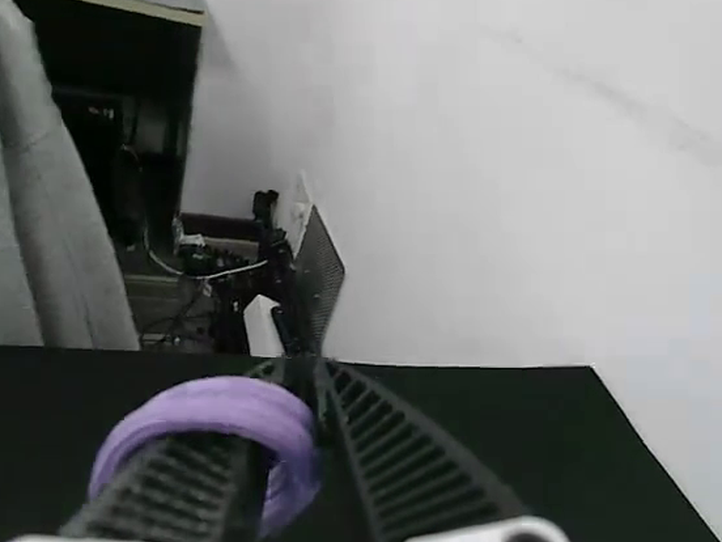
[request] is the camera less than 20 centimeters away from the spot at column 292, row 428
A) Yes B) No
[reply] A)
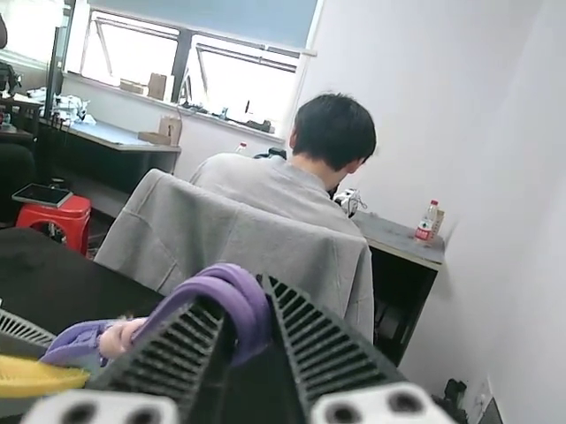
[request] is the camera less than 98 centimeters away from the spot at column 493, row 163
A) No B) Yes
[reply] A)
